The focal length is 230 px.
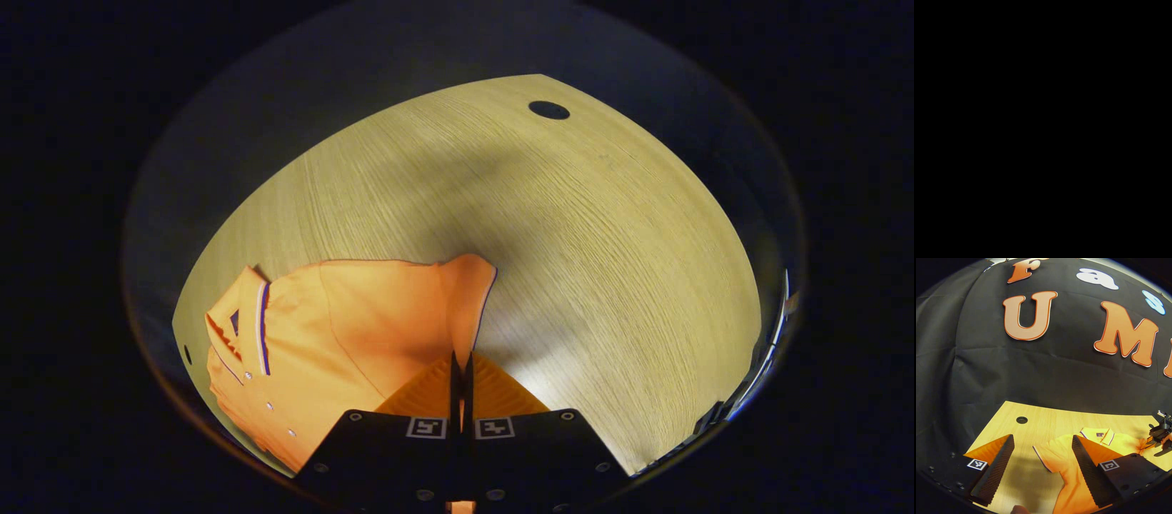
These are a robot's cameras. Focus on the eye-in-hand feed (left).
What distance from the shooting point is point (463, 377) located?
11.3cm

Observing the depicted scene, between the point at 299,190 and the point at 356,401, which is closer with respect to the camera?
the point at 356,401

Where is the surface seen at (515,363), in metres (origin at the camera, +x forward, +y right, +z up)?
(0.141, 0.040, -0.080)

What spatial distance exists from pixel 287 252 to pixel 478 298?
0.189m

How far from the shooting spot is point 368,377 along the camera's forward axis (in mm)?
146

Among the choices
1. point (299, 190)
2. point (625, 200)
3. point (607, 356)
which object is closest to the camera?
point (607, 356)

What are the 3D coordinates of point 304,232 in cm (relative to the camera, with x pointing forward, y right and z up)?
(18.3, -14.8, 3.4)

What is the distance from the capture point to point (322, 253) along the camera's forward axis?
0.579 feet

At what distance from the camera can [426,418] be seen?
6.5 cm

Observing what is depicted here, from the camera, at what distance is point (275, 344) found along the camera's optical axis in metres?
0.154

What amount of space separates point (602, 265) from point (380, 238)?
17.7 cm

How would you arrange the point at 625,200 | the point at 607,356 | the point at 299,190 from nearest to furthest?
the point at 607,356, the point at 625,200, the point at 299,190

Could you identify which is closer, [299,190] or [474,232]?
[474,232]

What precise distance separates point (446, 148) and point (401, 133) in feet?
0.217

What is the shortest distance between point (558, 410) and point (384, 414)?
6.6 cm

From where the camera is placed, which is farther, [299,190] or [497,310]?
[299,190]

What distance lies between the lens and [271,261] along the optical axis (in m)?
0.179

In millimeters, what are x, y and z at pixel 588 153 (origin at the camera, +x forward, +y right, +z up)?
(185, 138, 130)

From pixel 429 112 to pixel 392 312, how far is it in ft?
0.848

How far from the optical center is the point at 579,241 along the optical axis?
0.524ft

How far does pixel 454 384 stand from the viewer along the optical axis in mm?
103

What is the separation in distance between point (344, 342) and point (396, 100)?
1.156 ft

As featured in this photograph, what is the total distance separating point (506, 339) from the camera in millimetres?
147
